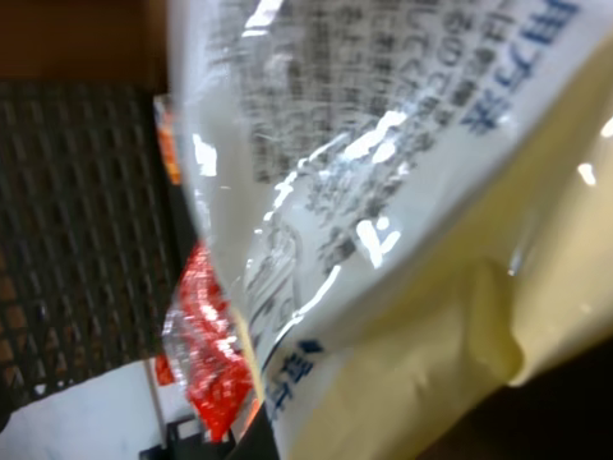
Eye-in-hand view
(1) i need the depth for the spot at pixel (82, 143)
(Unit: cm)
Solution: 43.1 centimeters
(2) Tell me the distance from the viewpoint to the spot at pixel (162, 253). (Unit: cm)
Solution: 50.4 centimeters
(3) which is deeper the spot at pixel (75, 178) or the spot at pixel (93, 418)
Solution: the spot at pixel (93, 418)
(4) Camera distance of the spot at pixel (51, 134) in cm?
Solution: 41.7 centimeters
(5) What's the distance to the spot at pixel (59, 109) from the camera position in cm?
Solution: 41.7 centimeters
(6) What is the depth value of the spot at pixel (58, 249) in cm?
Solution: 44.7 centimeters
